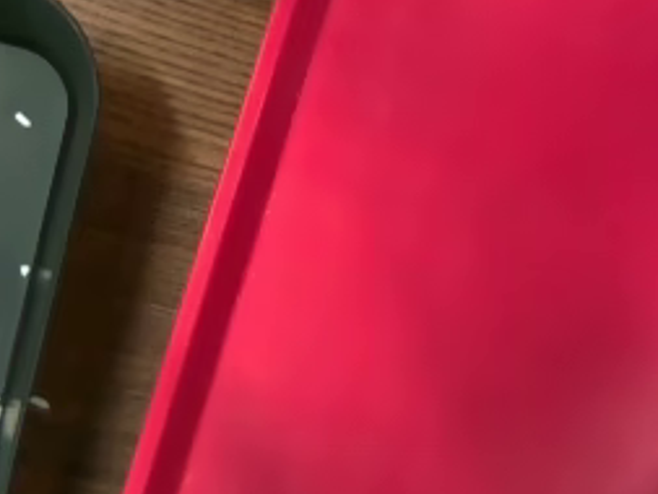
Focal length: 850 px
Q: Give me the range from the camera to the black tray @ (6, 243). Report lengths in centimeters. Reply in plain English.
A: Roughly 21.1 centimeters.
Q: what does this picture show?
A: A close-up of a pinkish-red tray-like item next to part of a dark, glossy, round-cornered object on a wood-grain surface.
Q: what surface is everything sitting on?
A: It looks like a brown wood-grain surface, probably a tabletop.
Q: For this image, determine the depth of the spot at (287, 245). Report lengths in centimeters. Reply in plain English.
A: 22.7 centimeters, roughly.
Q: Depth of the spot at (248, 302) from the viewer in centimeters? Reply in plain English.
A: 22.6 centimeters, roughly.
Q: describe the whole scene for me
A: A bright pinkish-red item with a raised rim, like a tray or bin, fills most of the right side of the view. Part of a dark grey-green object with rounded corners and shiny highlights shows at the left edge. Brown wood grain is visible in the gap between them, with a dark shadow beside the left object.
Q: How far is the spot at (612, 258) located from the black tray @ (6, 243) in centimeters? Reply in plain English.
A: Somewhere around 16.7 centimeters.
